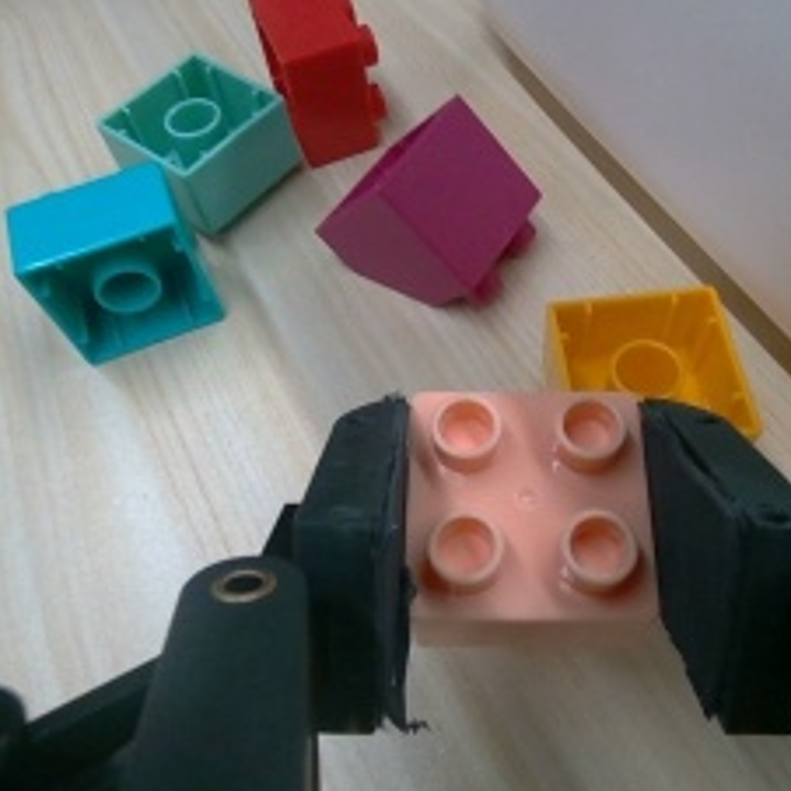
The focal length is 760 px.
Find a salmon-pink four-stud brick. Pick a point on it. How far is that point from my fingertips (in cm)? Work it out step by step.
Where the fingertips would meet: at (517, 452), depth ≈ 11.2 cm
Salmon-pink four-stud brick: at (526, 491), depth ≈ 9.8 cm
Forward = object depth - fingertip depth = 9.8 - 11.2 = -1.4 cm
Right of the fingertips ≈ 0.0 cm
Down from the fingertips ≈ 0.4 cm
Straight-line distance = √(forward² + right² + down²) = √((-1.4)² + 0.0² + 0.4²) = 1.5 cm
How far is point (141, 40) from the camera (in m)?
0.226
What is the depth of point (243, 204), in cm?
18.2
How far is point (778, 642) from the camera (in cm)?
7.4
